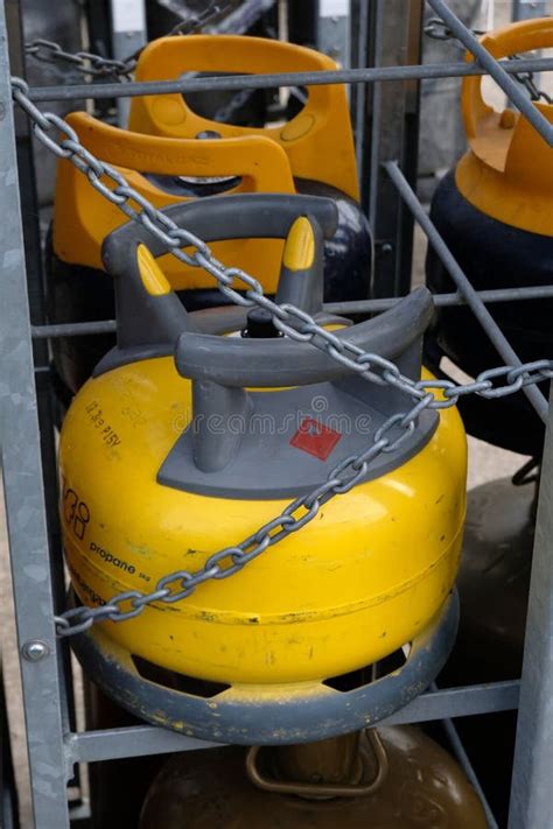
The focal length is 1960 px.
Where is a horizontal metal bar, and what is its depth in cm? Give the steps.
Location: (174, 740)
Edge pixels: (69, 751), (517, 695)
Apparent span = √((517 - 69)² + (751 - 695)²) = 451 px
Actual span ≈ 35.0 cm
Depth = focal length · actual span / apparent span = 1960 · 35.0 / 451 = 152.1 cm
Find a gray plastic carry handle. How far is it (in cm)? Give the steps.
Location: (299, 356)
Edge pixels: (180, 372), (427, 325)
Apparent span = √((427 - 180)² + (372 - 325)²) = 251 px
Actual span ≈ 17.8 cm
Depth = focal length · actual span / apparent span = 1960 · 17.8 / 251 = 139.0 cm
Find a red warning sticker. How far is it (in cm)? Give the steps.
Location: (315, 438)
Edge pixels: (295, 433), (335, 444)
Apparent span = √((335 - 295)² + (444 - 433)²) = 41 px
Actual span ≈ 3.1 cm
Depth = focal length · actual span / apparent span = 1960 · 3.1 / 41 = 148.2 cm
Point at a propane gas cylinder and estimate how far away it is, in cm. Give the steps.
Location: (237, 475)
Edge pixels: (214, 199), (293, 740)
Apparent span = √((293 - 214)² + (740 - 199)²) = 547 px
Actual span ≈ 40.5 cm
Depth = focal length · actual span / apparent span = 1960 · 40.5 / 547 = 145.1 cm
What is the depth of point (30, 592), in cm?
141.6
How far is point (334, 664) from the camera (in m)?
1.446
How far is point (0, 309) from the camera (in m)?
1.323
